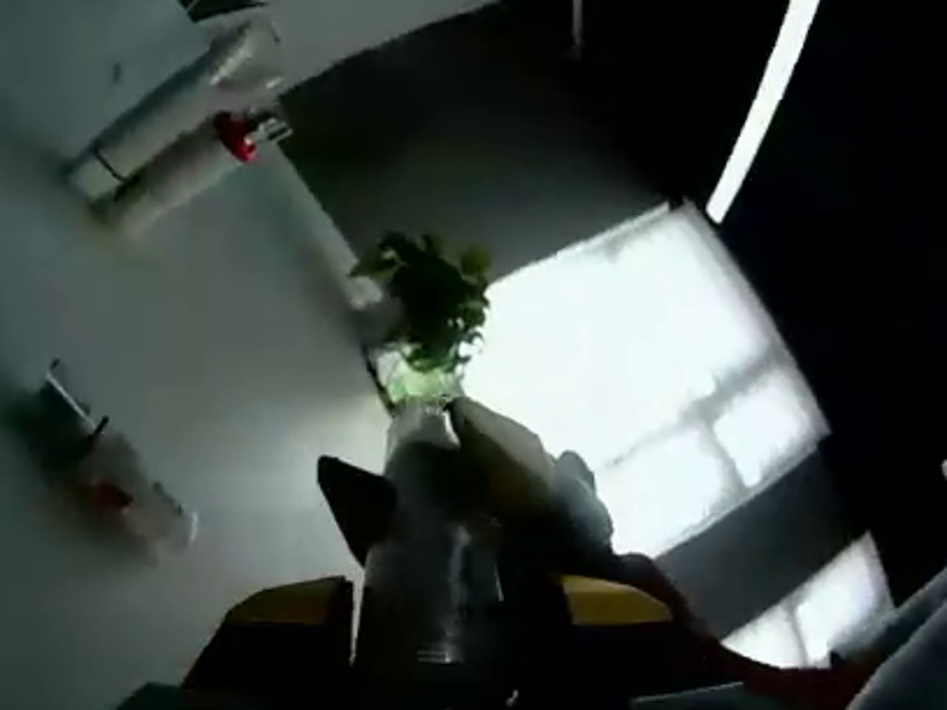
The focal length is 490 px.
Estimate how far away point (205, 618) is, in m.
0.235
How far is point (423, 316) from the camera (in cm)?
119.5
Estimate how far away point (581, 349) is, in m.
2.646
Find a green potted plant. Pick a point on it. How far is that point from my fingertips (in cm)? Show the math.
Where the fingertips would meet: pixel (445, 548), depth ≈ 12.4 cm
Green potted plant: pixel (432, 314), depth ≈ 120.7 cm
Ahead = object depth − fingertip depth = 120.7 − 12.4 = 108.3 cm
Right of the fingertips ≈ -5.3 cm
Down from the fingertips ≈ -16.0 cm
Total distance = √(ahead² + right² + down²) = √(108.3² + (-5.3)² + (-16.0)²) = 109.6 cm
